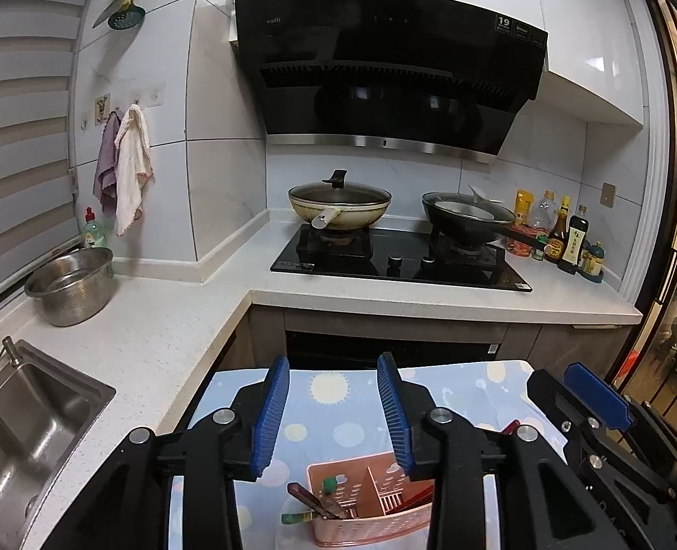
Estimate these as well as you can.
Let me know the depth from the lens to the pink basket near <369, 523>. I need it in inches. Somewhere near 7.5 in.
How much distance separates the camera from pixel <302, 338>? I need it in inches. The camera is 29.6 in from pixel <302, 338>.
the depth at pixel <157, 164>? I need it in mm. 575 mm, roughly.
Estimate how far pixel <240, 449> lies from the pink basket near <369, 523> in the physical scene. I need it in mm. Looks like 217 mm.
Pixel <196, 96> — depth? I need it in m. Close to 0.542 m.
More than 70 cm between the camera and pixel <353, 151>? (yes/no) yes
